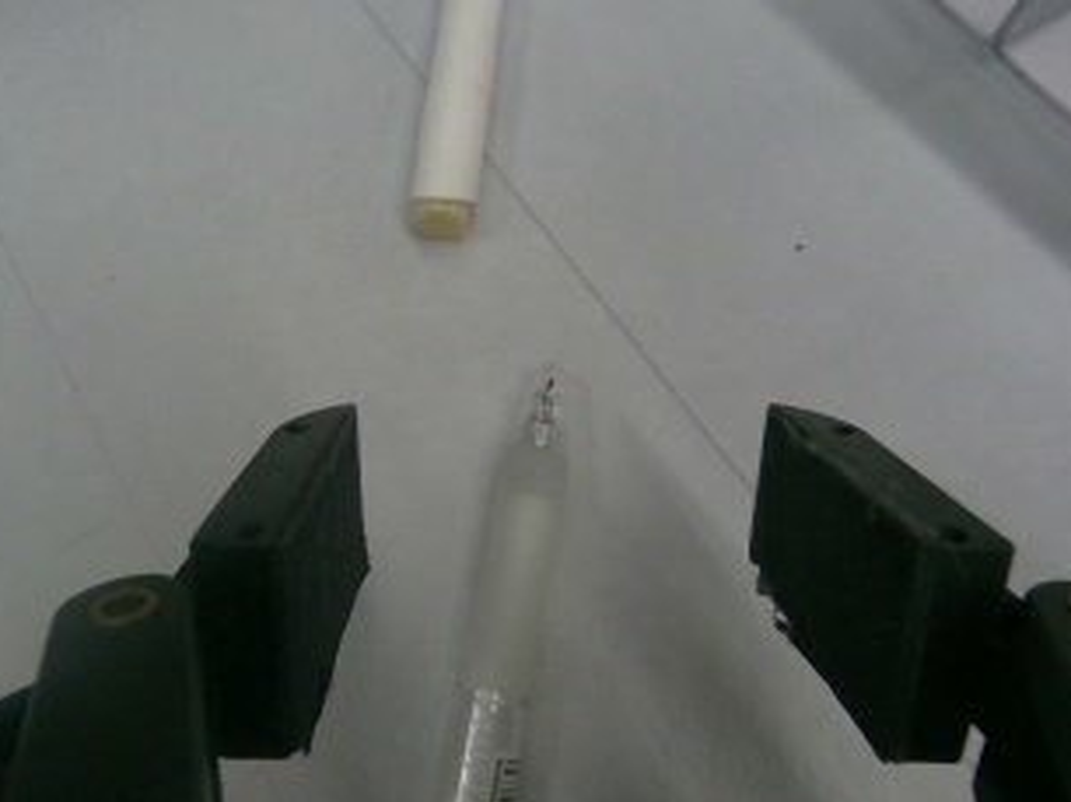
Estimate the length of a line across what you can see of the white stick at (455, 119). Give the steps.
Physical size ≈ 1.3 cm
Endpoints: (421, 115), (487, 123)
Size in pixels = √((487 − 421)² + (123 − 115)²) = 66 px
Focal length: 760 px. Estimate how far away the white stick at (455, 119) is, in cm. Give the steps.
Depth = focal length × physical size ÷ size in pixels = 760 × 1.3 ÷ 66 = 15.0 cm
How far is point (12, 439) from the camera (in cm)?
14.3
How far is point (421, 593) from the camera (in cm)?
12.9
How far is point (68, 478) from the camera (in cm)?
14.0
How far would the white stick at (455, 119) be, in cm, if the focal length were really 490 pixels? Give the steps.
Depth = focal length × physical size ÷ size in pixels = 490 × 1.3 ÷ 66 = 9.7 cm
